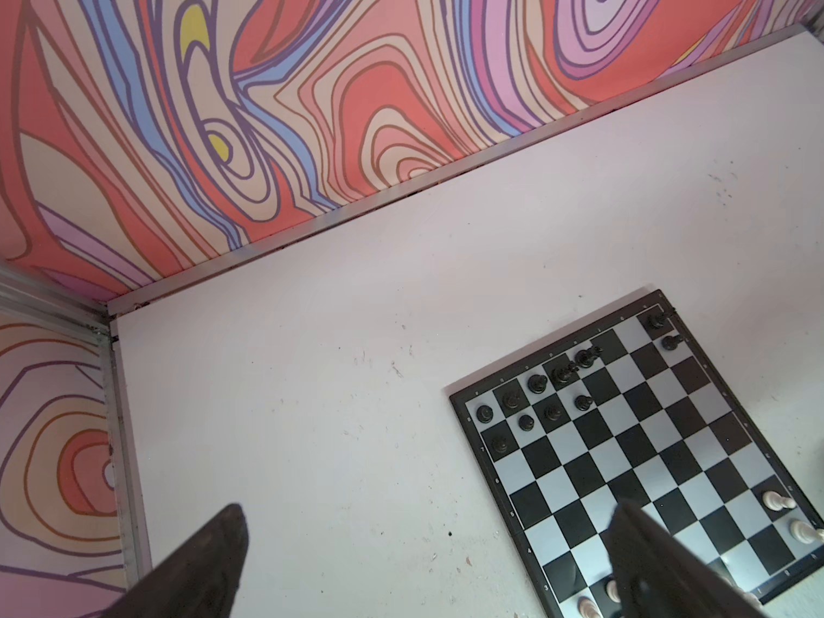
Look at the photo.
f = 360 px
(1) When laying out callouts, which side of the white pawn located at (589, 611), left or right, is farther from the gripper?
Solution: Right
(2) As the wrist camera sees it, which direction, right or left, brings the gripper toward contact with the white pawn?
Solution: Right
